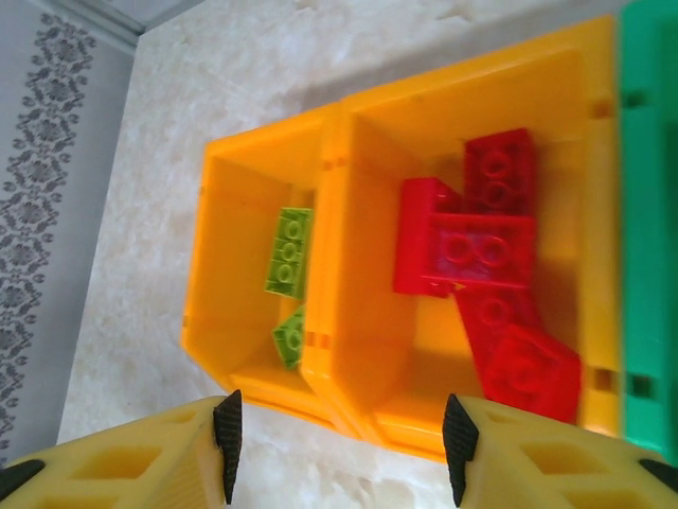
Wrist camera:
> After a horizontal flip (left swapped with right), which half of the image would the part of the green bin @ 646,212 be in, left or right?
Left.
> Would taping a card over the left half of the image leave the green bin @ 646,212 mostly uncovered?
Yes.
